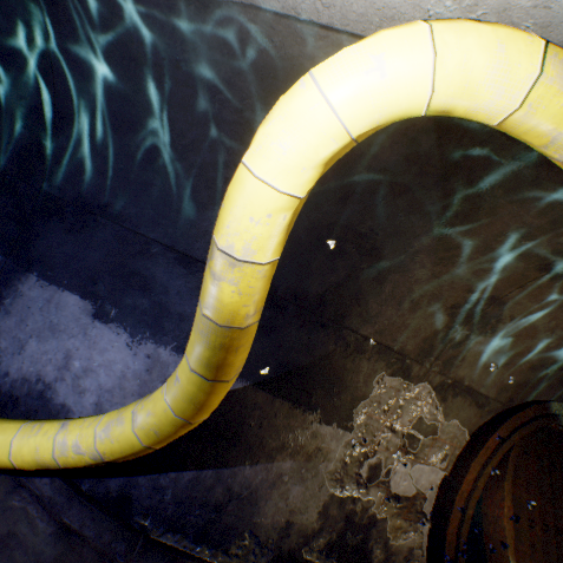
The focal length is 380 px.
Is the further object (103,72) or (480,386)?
(480,386)

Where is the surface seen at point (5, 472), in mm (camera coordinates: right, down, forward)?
(-2786, 1920, 3958)

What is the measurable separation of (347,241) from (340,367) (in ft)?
4.26

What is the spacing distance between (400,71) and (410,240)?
6.44 ft

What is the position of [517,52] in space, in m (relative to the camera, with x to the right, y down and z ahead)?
(1.02, -0.99, 1.57)

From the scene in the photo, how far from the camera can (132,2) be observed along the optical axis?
2886 millimetres

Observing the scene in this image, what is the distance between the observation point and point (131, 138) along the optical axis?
396cm

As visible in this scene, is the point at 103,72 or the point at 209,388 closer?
the point at 209,388

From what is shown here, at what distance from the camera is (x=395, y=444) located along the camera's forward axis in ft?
14.2

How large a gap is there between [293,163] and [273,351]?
7.62 ft

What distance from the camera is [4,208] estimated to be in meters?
4.69

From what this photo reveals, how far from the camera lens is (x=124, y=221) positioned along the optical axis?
14.1 feet

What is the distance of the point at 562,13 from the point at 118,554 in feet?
16.1

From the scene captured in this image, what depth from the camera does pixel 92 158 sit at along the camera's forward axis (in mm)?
4292

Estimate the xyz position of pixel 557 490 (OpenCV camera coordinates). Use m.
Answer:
(3.60, 2.71, 5.05)

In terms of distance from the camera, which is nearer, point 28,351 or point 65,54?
point 65,54

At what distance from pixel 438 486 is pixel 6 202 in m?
6.33

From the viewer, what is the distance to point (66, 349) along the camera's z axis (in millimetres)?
4291

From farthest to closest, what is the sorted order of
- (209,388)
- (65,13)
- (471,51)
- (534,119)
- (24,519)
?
(24,519) → (65,13) → (209,388) → (534,119) → (471,51)

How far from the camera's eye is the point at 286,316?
3765 mm

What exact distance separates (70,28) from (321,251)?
3.18 metres

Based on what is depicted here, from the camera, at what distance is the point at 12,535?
349cm

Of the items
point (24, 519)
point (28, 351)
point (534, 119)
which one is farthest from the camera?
point (28, 351)
